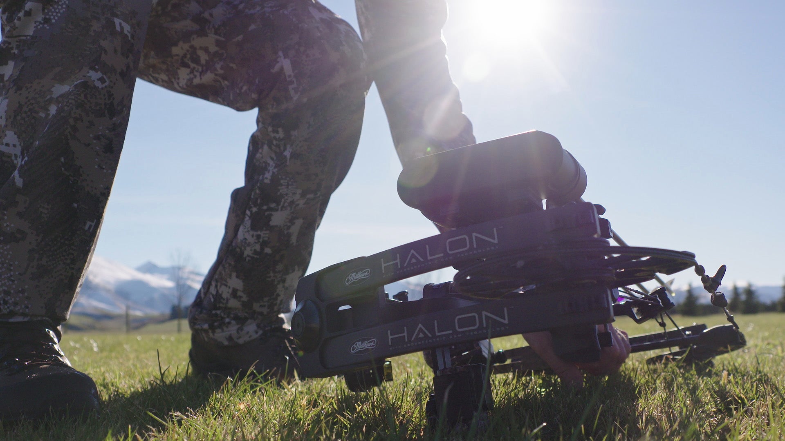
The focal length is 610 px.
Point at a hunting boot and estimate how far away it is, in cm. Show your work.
Position in the image: (246, 356)
Opposite edges: (188, 355), (296, 357)
Size in the image = √((296 - 188)² + (357 - 355)²) = 108 px
Physical size ≈ 19.0 cm
Distance from the camera = focal length × physical size / size in the image = 610 × 19.0 / 108 = 107.3 cm
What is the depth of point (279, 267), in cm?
105.2
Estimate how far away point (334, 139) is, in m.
1.041
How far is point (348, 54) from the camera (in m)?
1.027
